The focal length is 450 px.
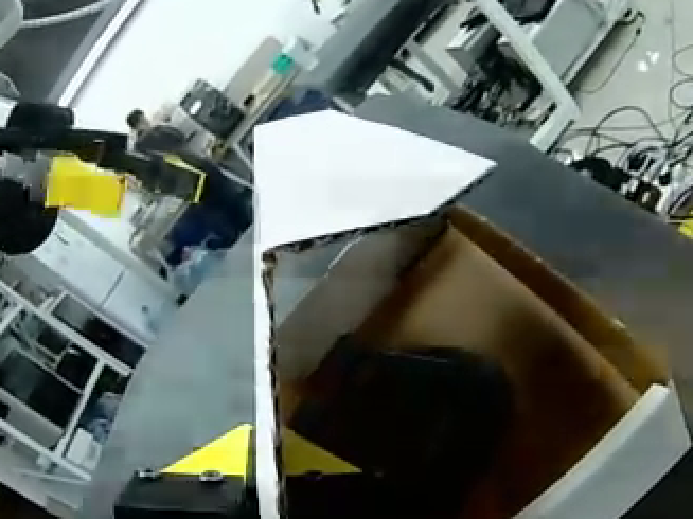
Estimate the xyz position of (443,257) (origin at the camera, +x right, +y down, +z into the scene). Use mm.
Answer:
(55, -1, 249)

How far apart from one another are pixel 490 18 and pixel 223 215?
3.67m

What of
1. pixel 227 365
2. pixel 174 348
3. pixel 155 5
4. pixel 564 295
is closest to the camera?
pixel 564 295

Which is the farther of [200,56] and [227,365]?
[200,56]

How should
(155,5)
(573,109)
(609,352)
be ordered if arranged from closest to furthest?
1. (609,352)
2. (573,109)
3. (155,5)

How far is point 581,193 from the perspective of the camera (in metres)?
0.19

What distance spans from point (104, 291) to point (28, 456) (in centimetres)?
183.2

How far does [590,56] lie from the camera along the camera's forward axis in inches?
57.13

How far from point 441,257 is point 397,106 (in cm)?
30.1

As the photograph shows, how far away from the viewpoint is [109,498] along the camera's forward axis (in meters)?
0.42

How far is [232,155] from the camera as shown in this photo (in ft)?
14.51

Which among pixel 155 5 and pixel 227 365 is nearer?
pixel 227 365

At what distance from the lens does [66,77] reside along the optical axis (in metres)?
3.76

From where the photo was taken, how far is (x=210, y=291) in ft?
2.15

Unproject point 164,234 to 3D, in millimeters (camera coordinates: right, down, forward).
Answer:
(-1933, -280, 4494)

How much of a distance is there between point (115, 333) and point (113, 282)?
58.3 centimetres

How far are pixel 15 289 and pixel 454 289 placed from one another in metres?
4.40

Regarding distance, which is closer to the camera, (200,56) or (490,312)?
(490,312)

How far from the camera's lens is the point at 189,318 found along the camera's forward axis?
2.164 feet

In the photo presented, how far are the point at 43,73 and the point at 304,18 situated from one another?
2873mm

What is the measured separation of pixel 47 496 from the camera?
96.97 inches

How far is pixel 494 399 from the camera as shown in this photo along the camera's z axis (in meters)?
0.16

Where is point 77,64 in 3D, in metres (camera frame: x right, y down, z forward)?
(-2.704, -2.086, 3.725)
